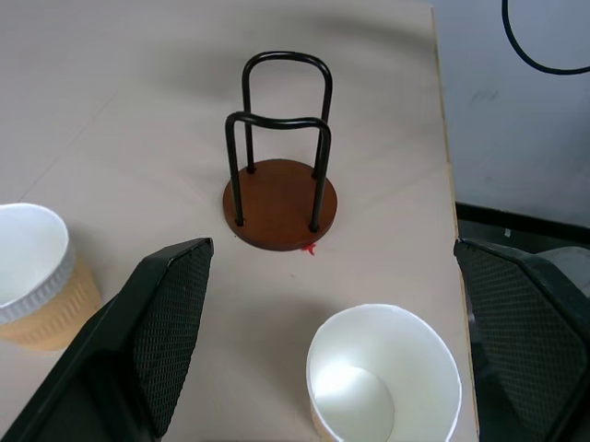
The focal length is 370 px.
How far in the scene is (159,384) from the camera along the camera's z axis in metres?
0.068

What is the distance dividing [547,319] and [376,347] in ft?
0.554

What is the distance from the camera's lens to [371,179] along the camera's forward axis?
36.2 centimetres

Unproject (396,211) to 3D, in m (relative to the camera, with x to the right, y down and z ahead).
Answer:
(0.095, -0.010, 0.340)

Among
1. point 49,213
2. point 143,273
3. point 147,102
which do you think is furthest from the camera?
point 147,102

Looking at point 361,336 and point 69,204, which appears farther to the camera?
point 69,204

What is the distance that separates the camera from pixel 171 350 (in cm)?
7.3

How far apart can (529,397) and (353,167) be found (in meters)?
0.313

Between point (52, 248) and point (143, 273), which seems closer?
point (143, 273)

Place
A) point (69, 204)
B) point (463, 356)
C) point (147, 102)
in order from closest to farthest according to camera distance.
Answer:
point (463, 356) < point (69, 204) < point (147, 102)

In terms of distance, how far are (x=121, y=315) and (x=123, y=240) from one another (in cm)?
26.7

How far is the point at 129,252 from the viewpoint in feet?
0.977

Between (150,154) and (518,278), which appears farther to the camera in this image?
(150,154)

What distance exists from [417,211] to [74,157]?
34.0 centimetres

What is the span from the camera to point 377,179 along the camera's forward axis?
36.3 cm

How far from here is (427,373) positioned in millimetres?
199

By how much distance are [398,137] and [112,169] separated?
0.298 m

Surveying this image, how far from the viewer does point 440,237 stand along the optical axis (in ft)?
1.068

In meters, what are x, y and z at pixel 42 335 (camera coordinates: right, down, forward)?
(-0.155, 0.070, 0.221)

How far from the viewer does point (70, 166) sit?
0.352 meters

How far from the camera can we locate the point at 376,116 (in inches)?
16.54

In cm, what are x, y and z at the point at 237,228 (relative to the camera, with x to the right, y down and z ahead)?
(-4.8, 0.5, 30.7)

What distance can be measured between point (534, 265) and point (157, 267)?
77 millimetres
